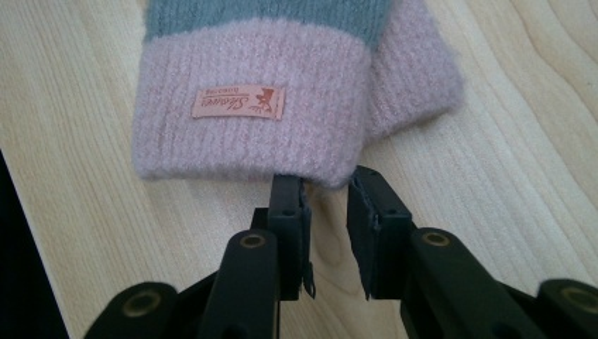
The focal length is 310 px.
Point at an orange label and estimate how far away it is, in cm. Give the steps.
Pixel: (239, 102)
Edges: (195, 101), (282, 102)
Size in pixels = √((282 − 195)² + (102 − 101)²) = 87 px
Physical size ≈ 3.0 cm
Depth = focal length × physical size / size in pixels = 310 × 3.0 / 87 = 10.7 cm
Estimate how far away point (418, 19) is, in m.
0.123
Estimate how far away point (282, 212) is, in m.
0.073
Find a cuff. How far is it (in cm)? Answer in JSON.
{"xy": [254, 123], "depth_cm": 9.7}
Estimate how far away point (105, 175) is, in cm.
13.0
